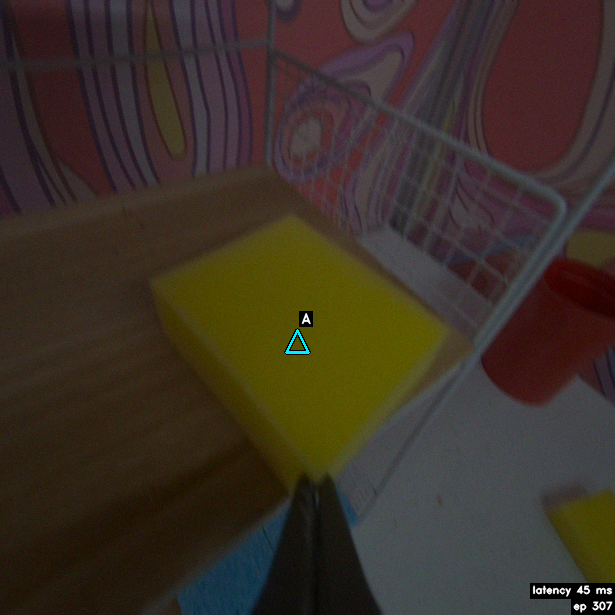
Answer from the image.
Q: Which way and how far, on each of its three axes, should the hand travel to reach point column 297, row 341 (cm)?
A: 0.4 cm left; 2.7 cm up; 3.4 cm forward
